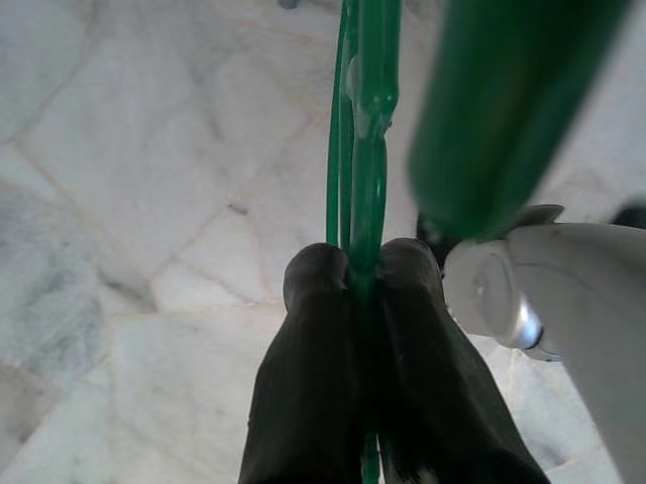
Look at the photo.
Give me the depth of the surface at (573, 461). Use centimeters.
Approximately 67.0 cm.
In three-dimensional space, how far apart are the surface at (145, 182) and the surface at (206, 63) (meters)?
About 0.205 m.
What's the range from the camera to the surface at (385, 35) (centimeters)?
6.6 cm.
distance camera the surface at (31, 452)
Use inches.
29.5 in from the camera.
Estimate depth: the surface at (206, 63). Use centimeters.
59.1 cm from the camera.
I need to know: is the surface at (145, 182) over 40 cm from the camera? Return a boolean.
True
